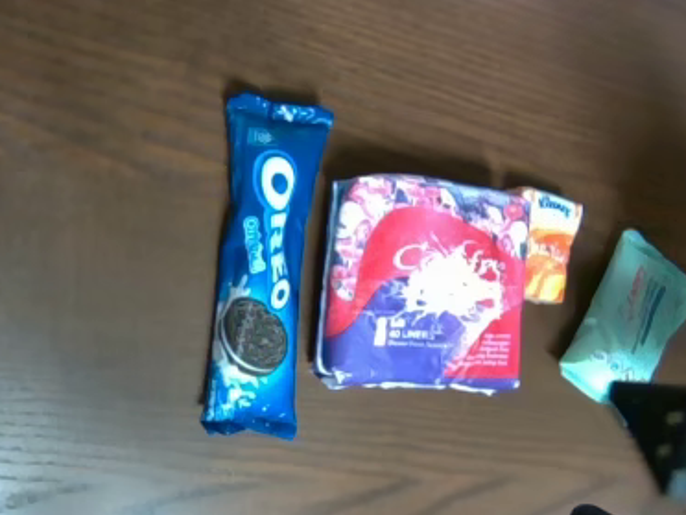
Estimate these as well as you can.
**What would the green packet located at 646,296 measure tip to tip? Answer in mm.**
122 millimeters

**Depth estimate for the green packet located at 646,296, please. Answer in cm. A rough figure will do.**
44 centimeters

